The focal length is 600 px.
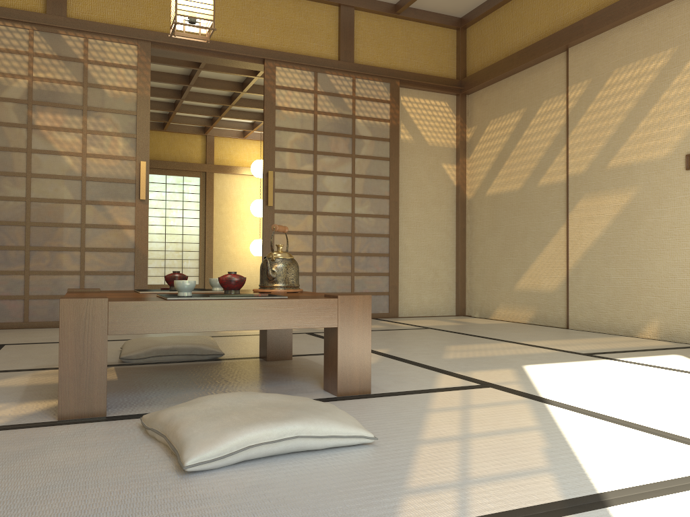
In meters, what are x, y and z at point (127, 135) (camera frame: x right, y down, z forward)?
(-1.71, -0.96, 4.69)

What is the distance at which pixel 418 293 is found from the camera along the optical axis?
19.2 feet

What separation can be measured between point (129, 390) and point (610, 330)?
348cm

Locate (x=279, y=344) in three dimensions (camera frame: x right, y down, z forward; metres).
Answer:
(-0.32, 0.41, 2.89)

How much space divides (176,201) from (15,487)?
9.91m

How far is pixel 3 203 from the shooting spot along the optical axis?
435 centimetres

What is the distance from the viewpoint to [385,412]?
1.84 meters

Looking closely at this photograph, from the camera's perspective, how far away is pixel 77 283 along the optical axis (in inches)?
178

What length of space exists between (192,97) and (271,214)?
4.35 meters

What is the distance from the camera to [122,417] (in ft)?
5.76

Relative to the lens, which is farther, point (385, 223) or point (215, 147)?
point (215, 147)

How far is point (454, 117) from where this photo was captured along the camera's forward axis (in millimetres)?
6041

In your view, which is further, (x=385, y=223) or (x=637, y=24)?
(x=385, y=223)

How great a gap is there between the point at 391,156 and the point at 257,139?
20.1 feet

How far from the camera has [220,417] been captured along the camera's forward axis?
4.70 ft

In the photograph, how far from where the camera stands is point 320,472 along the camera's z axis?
4.22 feet

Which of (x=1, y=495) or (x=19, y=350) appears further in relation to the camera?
(x=19, y=350)

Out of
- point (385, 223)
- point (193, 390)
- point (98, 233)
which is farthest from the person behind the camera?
point (385, 223)

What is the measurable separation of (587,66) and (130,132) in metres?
3.58

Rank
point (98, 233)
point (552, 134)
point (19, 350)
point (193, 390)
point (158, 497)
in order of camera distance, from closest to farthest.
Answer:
1. point (158, 497)
2. point (193, 390)
3. point (19, 350)
4. point (98, 233)
5. point (552, 134)

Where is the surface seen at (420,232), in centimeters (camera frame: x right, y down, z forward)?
(74, -25, 586)

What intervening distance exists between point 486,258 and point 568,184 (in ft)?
4.04

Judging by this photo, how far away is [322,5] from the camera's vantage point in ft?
18.0
